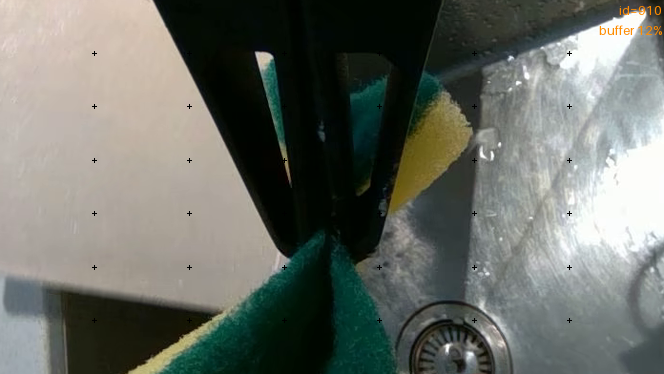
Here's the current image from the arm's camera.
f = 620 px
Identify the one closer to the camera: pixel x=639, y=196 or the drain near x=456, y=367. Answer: Pixel x=639, y=196
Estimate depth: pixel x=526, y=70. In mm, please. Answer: 512 millimetres
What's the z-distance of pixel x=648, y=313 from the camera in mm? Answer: 434 millimetres
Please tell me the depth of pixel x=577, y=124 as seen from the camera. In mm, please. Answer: 482 millimetres
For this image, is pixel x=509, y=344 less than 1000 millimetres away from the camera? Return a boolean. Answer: True
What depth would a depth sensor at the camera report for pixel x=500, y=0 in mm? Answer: 468 millimetres
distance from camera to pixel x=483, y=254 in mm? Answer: 514 millimetres
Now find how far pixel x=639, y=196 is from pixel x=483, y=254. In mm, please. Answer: 132 millimetres
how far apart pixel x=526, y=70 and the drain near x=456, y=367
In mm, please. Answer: 258 millimetres
